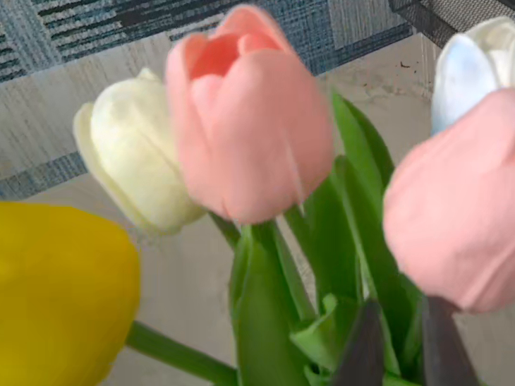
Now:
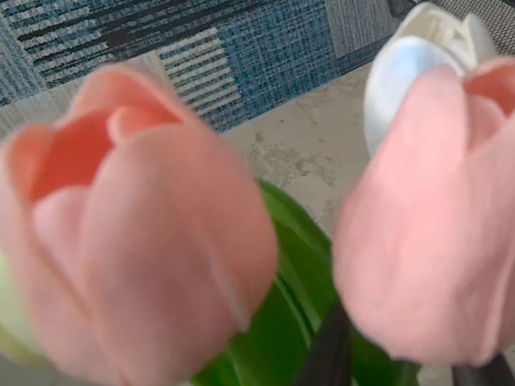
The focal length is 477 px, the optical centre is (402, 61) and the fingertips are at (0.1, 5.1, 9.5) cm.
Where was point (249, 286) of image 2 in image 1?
[307, 174]
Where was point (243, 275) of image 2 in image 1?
[303, 165]
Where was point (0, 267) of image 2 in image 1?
[138, 150]
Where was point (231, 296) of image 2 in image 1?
[295, 174]
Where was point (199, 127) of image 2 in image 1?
[289, 57]
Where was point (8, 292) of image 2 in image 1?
[141, 166]
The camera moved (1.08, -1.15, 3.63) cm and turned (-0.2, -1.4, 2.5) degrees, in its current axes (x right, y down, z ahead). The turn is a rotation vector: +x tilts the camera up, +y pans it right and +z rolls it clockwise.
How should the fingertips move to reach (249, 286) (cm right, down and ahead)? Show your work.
Match in image 1: (307, 174)
Lens distortion: small
Corrected for the turn = (307, 174) rotated by (0.2, 1.4, -2.5) degrees = (324, 176)
Parallax in y = 176 - 286 = -110 px
Pixels from centre = 176 - 61 = 115 px
Depth = (focal length * move down - pixels from centre * move ahead) / parallax = (477 * (-1.15) - 115 * 3.63) / (-110) = (-548.55 - 417.45) / (-110) = -966 / (-110) = 8.8 cm
Right of the camera ≈ -2.8 cm
Down from the camera ≈ 3.9 cm
From the fingertips = (right, down, depth) - fingertips = (-2.8, 3.9, 8.8) - (0.1, 5.1, 9.5) = (-2.9, -1.2, -0.7) cm
Between the fingers? maybe
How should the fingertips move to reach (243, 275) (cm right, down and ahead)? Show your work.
Match in image 1: (303, 165)
Lens distortion: small
Corrected for the turn = (303, 165) rotated by (0.2, 1.4, -2.5) degrees = (320, 167)
Parallax in y = 167 - 275 = -108 px
Pixels from centre = 167 - 61 = 106 px
Depth = (focal length * move down - pixels from centre * move ahead) / parallax = (477 * (-1.15) - 106 * 3.63) / (-108) = (-548.55 - 384.78) / (-108) = -933.33 / (-108) = 8.6 cm
Right of the camera ≈ -2.9 cm
Down from the camera ≈ 3.6 cm
From the fingertips = (right, down, depth) - fingertips = (-2.9, 3.6, 8.6) - (0.1, 5.1, 9.5) = (-3.0, -1.5, -0.9) cm
Between the fingers? maybe
